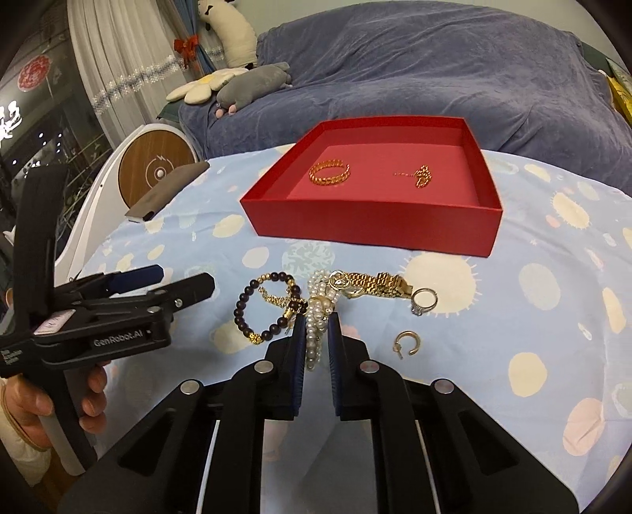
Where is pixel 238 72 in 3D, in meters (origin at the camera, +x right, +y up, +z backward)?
(-0.432, 1.021, -1.013)

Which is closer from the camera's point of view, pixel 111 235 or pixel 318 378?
pixel 318 378

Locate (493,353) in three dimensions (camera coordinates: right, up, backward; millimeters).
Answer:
(119, -65, -122)

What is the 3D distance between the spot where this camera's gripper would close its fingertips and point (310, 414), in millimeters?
63

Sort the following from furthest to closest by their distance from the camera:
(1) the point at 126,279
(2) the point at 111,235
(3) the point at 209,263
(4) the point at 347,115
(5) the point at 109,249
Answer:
(4) the point at 347,115 → (2) the point at 111,235 → (5) the point at 109,249 → (3) the point at 209,263 → (1) the point at 126,279

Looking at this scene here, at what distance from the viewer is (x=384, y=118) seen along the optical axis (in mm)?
328

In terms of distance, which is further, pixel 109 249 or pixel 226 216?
pixel 109 249

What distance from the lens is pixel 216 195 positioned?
1.252ft

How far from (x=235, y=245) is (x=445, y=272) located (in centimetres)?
21.9

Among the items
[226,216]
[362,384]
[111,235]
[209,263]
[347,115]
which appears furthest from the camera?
[347,115]

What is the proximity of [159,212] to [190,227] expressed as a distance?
0.164 metres

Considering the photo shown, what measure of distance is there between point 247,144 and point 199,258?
87.8 cm

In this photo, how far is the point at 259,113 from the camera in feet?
2.921

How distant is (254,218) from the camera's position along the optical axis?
0.250 meters

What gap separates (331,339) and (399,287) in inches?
3.64

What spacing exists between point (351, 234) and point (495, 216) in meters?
0.125

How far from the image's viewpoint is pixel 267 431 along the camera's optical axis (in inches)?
4.98

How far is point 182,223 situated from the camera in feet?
1.138

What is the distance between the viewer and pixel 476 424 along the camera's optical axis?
0.046m

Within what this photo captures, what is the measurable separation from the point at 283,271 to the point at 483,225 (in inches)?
6.82

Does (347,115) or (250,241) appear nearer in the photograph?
(250,241)

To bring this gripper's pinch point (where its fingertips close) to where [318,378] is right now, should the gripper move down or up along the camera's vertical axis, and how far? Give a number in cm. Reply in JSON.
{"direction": "down", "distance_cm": 4.4}

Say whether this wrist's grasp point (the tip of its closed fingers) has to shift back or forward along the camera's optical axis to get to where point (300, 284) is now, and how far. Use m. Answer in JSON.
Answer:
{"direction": "forward", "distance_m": 0.077}

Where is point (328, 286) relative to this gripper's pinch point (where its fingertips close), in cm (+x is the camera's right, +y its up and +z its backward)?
(0.6, 1.9, -1.6)

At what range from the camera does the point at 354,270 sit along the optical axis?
20.2 cm

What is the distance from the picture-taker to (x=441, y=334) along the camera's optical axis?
145 millimetres

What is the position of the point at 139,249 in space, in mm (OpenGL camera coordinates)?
(-308, 12, -341)
